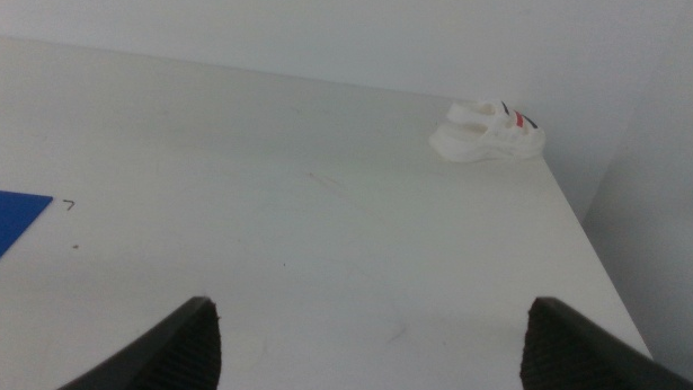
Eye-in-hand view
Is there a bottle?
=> No, there is no bottle in view.
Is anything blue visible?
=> Yes, at the left edge.
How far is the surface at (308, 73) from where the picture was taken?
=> It's roughly 633 millimetres from the lens.
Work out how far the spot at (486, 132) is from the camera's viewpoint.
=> 492 millimetres, roughly.
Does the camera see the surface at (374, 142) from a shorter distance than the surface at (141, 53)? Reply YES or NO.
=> YES
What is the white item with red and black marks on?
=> The white surface, near its far right corner.
